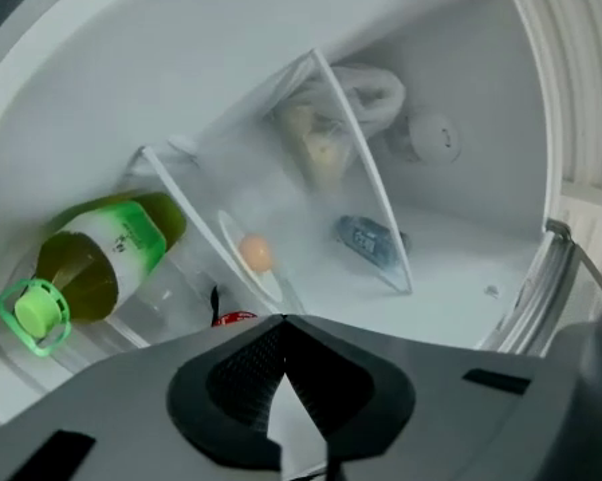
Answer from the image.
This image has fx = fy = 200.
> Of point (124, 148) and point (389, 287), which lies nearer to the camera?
Point (124, 148)
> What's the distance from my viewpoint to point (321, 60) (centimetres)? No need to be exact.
17 centimeters
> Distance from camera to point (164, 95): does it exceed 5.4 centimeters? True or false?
True
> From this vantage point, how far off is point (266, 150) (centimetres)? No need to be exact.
44 centimeters
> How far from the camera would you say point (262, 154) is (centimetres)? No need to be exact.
44 centimeters
